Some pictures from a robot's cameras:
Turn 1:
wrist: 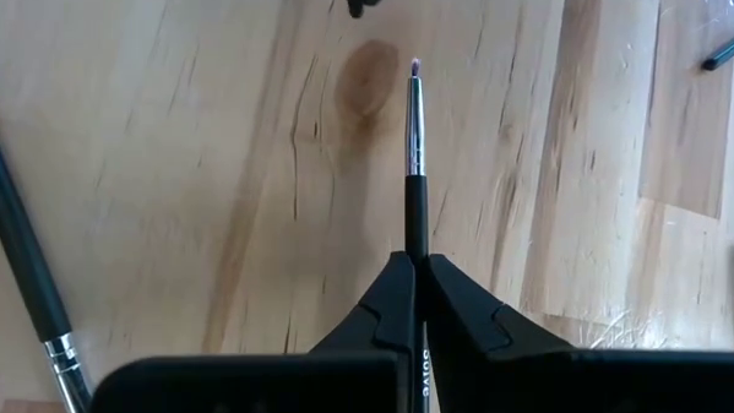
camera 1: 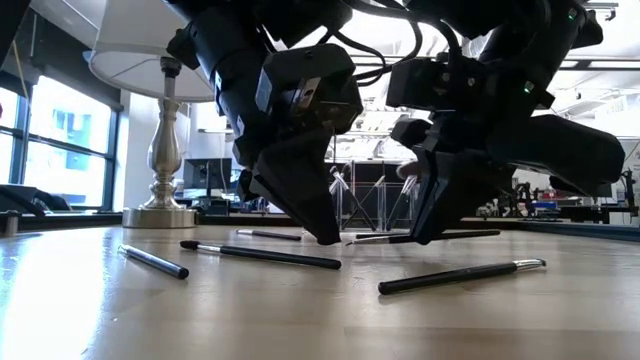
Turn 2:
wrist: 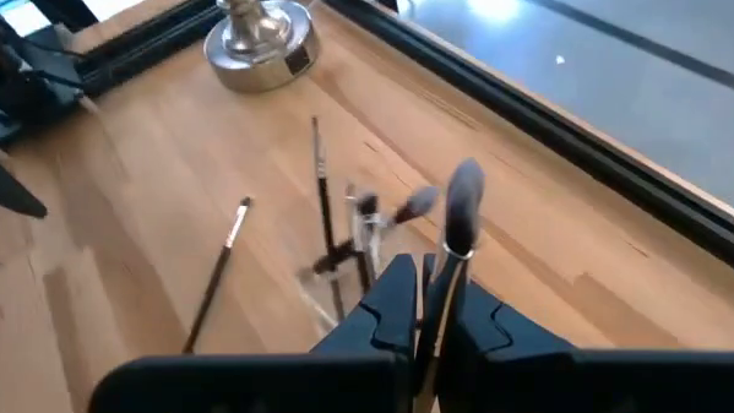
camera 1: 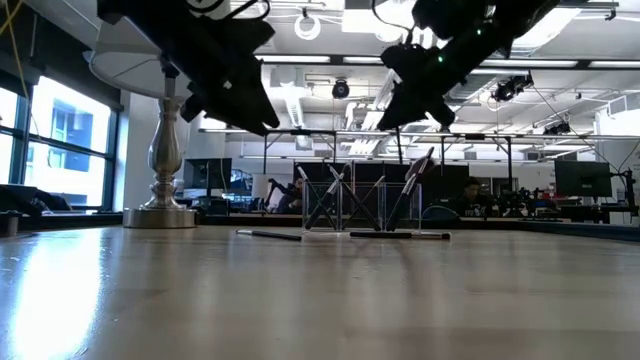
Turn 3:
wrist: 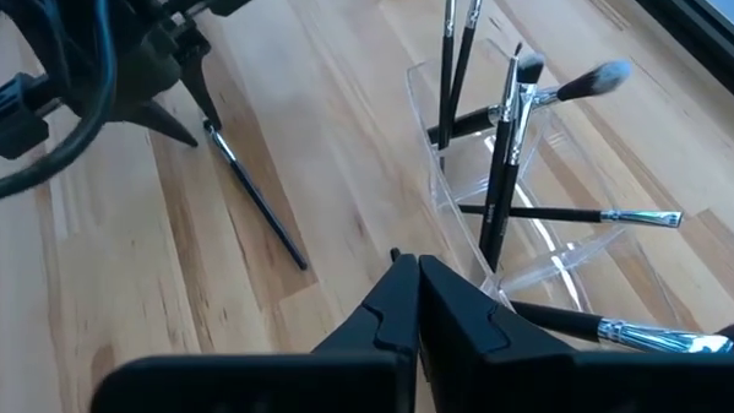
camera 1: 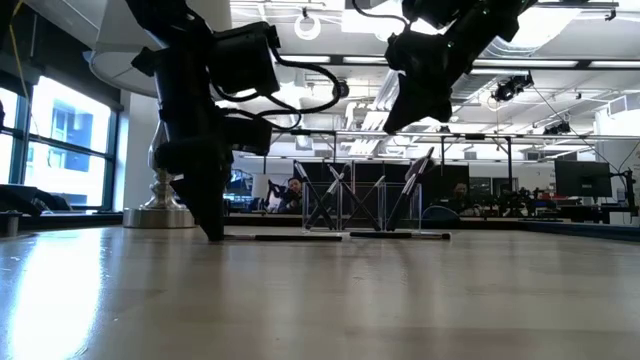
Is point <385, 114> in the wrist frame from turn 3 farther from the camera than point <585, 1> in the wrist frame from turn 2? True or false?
false
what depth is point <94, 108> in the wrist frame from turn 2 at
484 millimeters
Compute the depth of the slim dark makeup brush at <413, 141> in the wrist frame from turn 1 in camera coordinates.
114 millimeters
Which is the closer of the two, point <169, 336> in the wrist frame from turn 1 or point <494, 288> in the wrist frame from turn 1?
point <169, 336> in the wrist frame from turn 1
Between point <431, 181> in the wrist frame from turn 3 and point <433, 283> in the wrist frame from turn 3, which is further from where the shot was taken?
point <431, 181> in the wrist frame from turn 3
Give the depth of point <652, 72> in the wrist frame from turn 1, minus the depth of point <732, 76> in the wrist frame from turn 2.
-1208 millimeters
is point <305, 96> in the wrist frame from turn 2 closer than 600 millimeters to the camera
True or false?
true
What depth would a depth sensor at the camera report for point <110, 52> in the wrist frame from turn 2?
521 millimeters
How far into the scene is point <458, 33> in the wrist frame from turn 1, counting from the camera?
131 millimeters
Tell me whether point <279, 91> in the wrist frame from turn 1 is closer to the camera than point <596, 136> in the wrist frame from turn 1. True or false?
true
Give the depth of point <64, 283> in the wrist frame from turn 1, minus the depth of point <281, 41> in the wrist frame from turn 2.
-330 millimeters
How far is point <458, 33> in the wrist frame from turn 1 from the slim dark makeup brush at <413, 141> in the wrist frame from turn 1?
46 millimeters
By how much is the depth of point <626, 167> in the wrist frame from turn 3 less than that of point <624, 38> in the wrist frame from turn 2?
1315 millimeters
